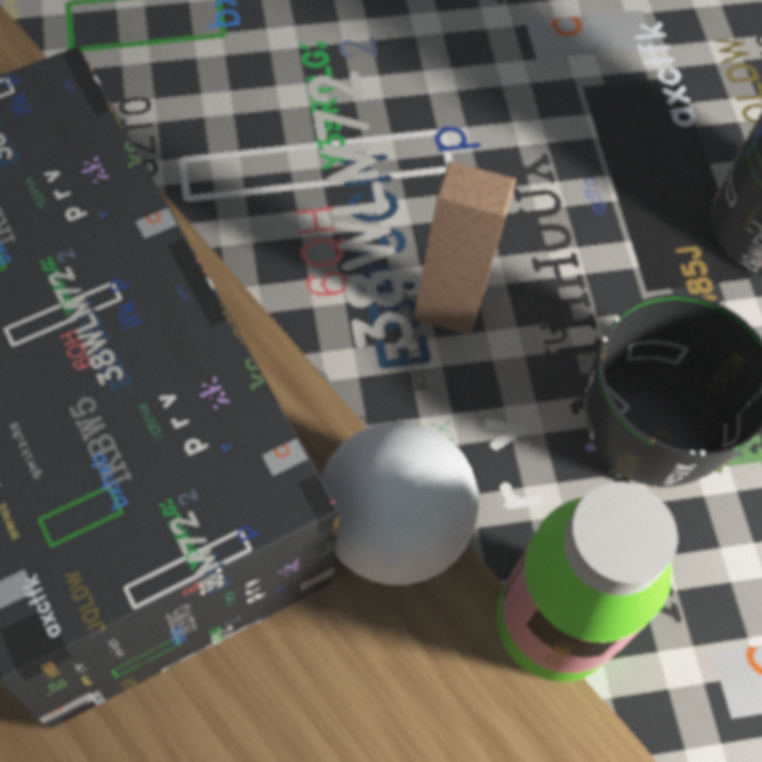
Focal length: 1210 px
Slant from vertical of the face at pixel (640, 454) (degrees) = 2
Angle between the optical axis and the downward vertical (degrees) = 26
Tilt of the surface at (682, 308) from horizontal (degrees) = 89
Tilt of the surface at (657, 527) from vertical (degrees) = 90
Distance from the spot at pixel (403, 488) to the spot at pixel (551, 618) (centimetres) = 6.3
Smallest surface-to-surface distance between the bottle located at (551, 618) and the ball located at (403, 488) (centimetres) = 1.8
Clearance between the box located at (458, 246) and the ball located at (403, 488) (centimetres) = 5.9
